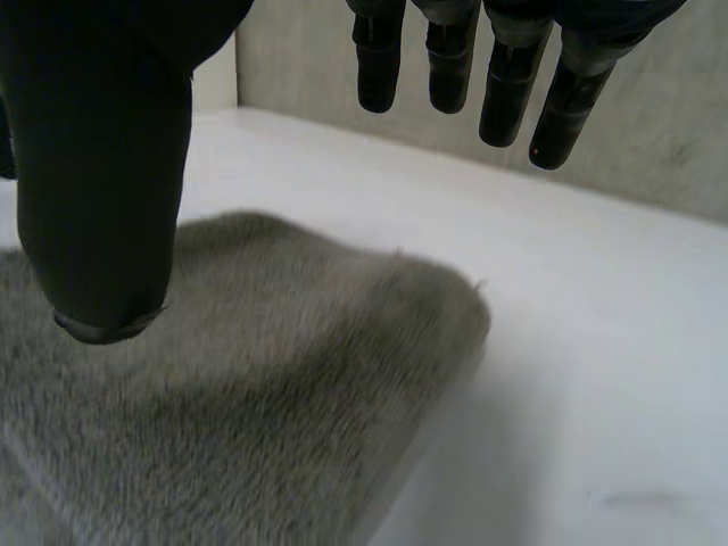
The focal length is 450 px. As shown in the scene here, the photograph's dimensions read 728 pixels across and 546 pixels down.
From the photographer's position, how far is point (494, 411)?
234 mm

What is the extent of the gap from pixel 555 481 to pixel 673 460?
0.221 ft

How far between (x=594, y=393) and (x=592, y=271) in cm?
16.9

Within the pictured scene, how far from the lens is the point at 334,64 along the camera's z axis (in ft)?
2.571

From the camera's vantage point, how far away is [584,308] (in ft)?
1.093

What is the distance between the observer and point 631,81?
557 millimetres

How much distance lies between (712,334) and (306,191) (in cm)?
38.3

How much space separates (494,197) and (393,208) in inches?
6.01

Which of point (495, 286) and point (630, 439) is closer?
point (630, 439)

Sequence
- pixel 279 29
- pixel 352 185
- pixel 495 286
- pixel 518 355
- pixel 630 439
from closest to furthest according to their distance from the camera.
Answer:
1. pixel 630 439
2. pixel 518 355
3. pixel 495 286
4. pixel 352 185
5. pixel 279 29

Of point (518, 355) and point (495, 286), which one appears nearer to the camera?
point (518, 355)

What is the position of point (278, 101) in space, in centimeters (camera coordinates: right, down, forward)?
(-16.2, -33.2, 88.5)

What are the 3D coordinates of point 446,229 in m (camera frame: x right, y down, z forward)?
(0.085, -0.039, 0.441)

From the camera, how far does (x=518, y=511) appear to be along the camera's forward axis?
7.30 inches

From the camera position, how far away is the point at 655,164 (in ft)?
1.883

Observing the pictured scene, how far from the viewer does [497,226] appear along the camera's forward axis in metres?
0.458

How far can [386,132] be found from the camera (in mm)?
777

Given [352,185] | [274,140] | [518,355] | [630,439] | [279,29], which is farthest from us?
[279,29]

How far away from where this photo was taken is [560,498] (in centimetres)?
19.3

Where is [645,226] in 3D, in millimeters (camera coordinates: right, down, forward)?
(332, -49, 518)

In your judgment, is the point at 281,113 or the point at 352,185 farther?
the point at 281,113

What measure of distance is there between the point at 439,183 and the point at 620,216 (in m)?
0.221

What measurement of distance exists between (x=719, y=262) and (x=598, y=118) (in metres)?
0.247
